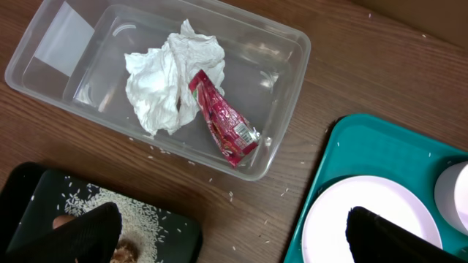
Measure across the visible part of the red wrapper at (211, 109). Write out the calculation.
Real span ~ 13.1 cm
Edges: (189, 83), (248, 153)
Span in pixels = sqrt((248 - 189)**2 + (153 - 83)**2) = 92 px
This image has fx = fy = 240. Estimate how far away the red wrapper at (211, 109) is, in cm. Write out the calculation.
Depth = focal length * real span / span in pixels = 240 * 13.1 / 92 = 34.2 cm
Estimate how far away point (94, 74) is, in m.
0.38
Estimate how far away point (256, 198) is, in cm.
35.0
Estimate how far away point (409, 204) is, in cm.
33.7
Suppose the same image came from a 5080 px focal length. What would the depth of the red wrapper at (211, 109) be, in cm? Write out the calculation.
Depth = focal length * real span / span in pixels = 5080 * 13.1 / 92 = 723.3 cm
